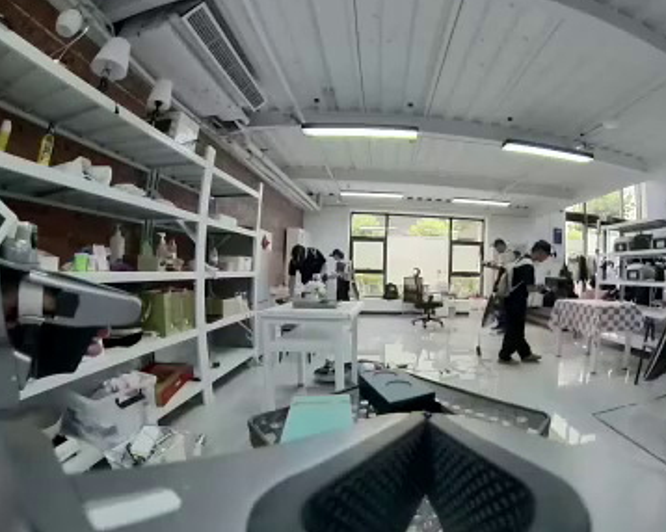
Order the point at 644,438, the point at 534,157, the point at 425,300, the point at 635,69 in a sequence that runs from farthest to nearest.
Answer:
the point at 425,300 > the point at 534,157 > the point at 635,69 > the point at 644,438

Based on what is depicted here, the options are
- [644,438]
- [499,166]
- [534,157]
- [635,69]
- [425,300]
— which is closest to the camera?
[644,438]

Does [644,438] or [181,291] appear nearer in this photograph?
[644,438]

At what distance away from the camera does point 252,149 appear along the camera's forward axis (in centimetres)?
341.9

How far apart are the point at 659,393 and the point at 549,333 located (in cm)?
266.3

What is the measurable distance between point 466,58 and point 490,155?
1986 mm

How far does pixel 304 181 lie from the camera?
5.20 metres

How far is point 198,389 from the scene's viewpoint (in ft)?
6.88

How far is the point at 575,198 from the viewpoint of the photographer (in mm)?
3780

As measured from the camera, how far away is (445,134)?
280.9 cm

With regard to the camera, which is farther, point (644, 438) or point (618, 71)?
point (618, 71)

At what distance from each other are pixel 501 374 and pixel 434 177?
3464 mm

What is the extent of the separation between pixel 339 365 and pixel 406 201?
418.0 centimetres

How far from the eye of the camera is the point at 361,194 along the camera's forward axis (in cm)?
524.0

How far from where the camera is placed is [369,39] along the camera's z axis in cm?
190.6

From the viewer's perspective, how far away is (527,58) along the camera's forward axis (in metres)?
1.60

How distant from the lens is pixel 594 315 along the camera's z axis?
77.17 inches

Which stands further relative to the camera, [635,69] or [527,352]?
[527,352]

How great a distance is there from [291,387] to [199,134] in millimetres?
2814

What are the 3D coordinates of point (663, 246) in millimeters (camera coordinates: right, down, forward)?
(3796, -298, 1814)

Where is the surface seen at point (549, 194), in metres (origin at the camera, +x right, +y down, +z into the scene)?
(3.798, -1.387, 3.965)

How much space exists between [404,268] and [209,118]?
3941 millimetres

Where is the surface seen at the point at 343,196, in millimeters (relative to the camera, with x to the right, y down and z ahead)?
(167, -1357, 5505)
